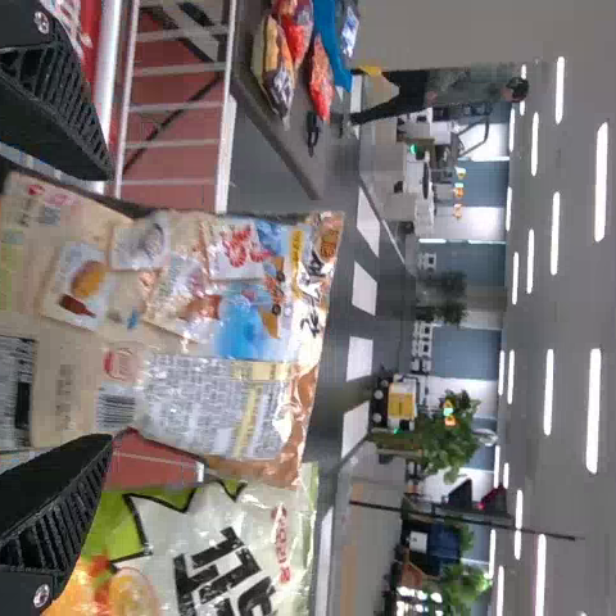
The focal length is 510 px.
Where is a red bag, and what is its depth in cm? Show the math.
Position in the image: (322, 90)
Edges: (322, 44), (322, 118)
Apparent size = 118 - 44 = 74 px
Physical size ≈ 20.3 cm
Distance = focal length × physical size / apparent size = 510 × 20.3 / 74 = 139.9 cm
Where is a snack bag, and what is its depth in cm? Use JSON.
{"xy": [273, 71], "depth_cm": 103.0}
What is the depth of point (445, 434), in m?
6.476
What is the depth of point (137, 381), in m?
0.254
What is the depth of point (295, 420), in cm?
29.9
